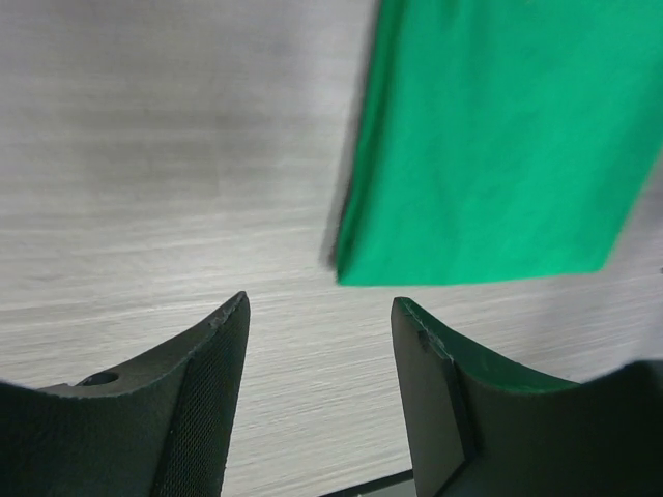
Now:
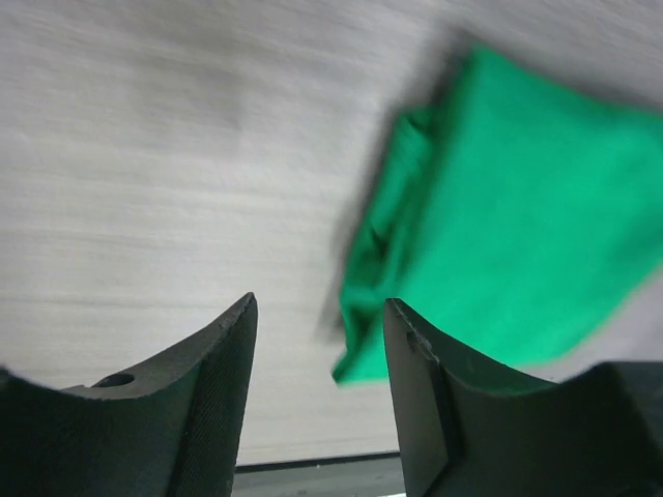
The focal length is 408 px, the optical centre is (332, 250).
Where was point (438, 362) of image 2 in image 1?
on the gripper
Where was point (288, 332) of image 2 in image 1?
[284, 323]
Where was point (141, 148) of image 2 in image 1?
[23, 72]
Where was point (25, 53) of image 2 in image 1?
out of view
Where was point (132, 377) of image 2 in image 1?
on the gripper
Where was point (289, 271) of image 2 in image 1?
[265, 235]
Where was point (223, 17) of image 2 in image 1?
out of view
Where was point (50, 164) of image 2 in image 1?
out of view
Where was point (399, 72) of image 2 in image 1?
out of view
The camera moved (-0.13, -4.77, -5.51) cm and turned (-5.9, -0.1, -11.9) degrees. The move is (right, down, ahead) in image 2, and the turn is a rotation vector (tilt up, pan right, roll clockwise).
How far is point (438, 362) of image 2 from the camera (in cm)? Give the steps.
In image 1: it moves with the camera, so can't triangulate
Depth ~ 8.2 cm
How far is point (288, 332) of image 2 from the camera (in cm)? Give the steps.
In image 1: (284, 323)
Lens distortion: small
Without the rotation = (284, 323) rotated by (5.9, 0.1, 11.9) degrees = (276, 269)
Parallax in y = 269 - 332 = -63 px
Pixels from centre = 269 - 250 = 19 px
Depth = (focal length * move down - pixels from centre * move ahead) / parallax = (408 * (-4.77) - 19 * (-5.51)) / (-63) = (-1946.16 - (-104.69)) / (-63) = -1841.47 / (-63) = 29.2 cm
